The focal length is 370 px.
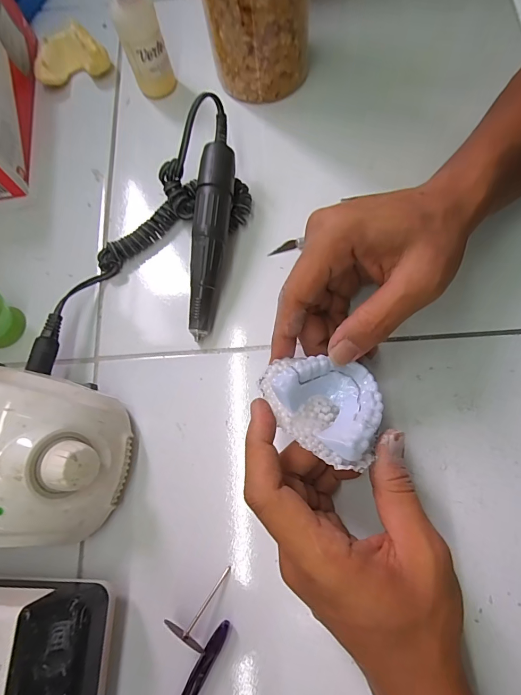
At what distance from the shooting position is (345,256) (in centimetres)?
21.1

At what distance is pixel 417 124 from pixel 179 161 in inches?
8.59

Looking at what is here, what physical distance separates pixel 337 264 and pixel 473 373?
14.2 centimetres

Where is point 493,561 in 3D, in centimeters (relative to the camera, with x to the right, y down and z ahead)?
(15.4, 14.1, 22.2)

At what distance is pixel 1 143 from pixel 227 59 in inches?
8.05

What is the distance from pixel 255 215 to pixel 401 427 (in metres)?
0.21

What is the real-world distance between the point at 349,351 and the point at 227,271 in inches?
5.37

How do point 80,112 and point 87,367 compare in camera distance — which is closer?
point 87,367

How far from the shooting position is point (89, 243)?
1.104ft

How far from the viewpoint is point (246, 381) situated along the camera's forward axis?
279 millimetres

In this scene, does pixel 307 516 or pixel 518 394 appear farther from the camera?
pixel 518 394

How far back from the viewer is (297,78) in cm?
35.8

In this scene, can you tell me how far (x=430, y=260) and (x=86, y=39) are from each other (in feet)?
1.30

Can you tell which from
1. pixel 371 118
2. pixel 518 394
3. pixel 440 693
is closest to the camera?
pixel 440 693

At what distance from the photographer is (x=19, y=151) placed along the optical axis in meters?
0.35

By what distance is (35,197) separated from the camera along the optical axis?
0.35 meters

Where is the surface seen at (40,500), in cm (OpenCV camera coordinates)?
(-12.3, 8.7, 20.6)

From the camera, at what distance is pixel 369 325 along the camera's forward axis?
20.8cm

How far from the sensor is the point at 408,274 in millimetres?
200

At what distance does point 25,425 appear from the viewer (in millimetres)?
211

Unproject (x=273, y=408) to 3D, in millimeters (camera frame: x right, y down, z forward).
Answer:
(8, 36, 209)

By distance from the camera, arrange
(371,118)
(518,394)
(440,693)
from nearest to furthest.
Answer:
(440,693) → (518,394) → (371,118)

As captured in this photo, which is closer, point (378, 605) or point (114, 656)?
point (378, 605)
